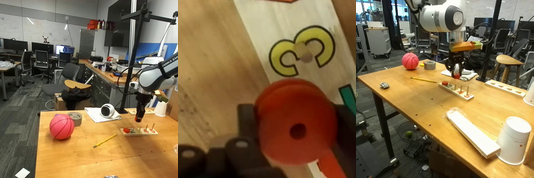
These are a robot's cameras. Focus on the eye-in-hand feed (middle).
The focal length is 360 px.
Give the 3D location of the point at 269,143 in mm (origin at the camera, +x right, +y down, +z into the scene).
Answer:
(1, 23, 154)

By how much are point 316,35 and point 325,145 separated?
9.6 cm

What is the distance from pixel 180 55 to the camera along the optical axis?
23.8 cm

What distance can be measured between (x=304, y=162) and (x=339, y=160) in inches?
0.59

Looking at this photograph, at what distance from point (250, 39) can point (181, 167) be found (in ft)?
0.457

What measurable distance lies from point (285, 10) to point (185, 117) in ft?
0.336

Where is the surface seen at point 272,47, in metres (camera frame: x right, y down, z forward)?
(0.003, -0.028, 0.235)

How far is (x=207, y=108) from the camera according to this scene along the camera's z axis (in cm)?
25.1

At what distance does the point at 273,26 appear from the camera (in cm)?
23.0

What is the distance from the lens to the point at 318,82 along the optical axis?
0.243m

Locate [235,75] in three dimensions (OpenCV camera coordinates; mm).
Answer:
(-22, -9, 243)

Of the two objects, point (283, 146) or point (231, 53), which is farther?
point (231, 53)

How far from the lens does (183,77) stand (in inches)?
9.57

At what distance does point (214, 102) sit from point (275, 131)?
0.105 m

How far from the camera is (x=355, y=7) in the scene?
22.9 centimetres

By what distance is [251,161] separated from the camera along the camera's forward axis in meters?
0.116

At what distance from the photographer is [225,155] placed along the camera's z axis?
12.2 cm

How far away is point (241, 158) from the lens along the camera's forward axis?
0.386 ft

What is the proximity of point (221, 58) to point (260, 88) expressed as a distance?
0.034 m
